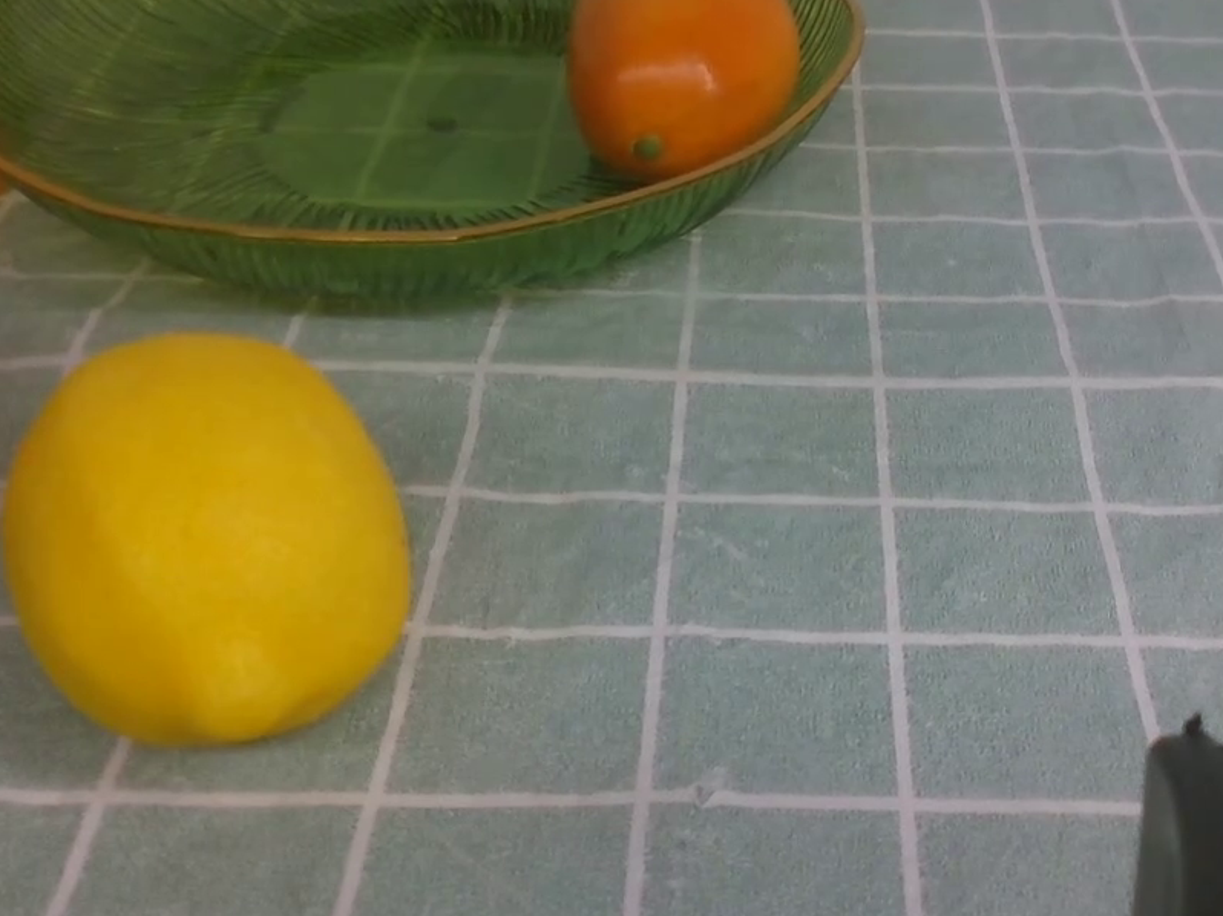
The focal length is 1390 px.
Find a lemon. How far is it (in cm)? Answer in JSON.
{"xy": [200, 529], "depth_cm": 23.1}
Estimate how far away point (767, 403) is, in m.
0.338
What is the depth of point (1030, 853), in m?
0.248
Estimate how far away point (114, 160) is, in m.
0.399
